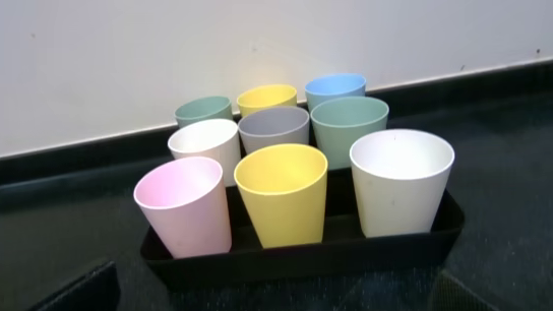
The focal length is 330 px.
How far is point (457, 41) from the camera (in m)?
0.441
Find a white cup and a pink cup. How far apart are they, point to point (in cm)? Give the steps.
White cup: at (401, 158), depth ≈ 28.3 cm
Pink cup: at (179, 193), depth ≈ 30.0 cm
Gap across the image ≈ 19.7 cm
Depth gap = 30.0 - 28.3 = 1.7 cm
Distance = √(gap across the image² + depth gap²) = √(19.7² + 1.7²) = 19.8 cm
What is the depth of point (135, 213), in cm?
39.6
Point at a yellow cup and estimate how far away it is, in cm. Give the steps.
Pixel: (281, 173)
Edges: (278, 145), (289, 244)
Apparent size = √((289 - 278)² + (244 - 145)²) = 100 px
True size ≈ 8.7 cm
Depth = focal length × true size / apparent size = 330 × 8.7 / 100 = 28.7 cm
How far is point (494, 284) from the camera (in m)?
0.241
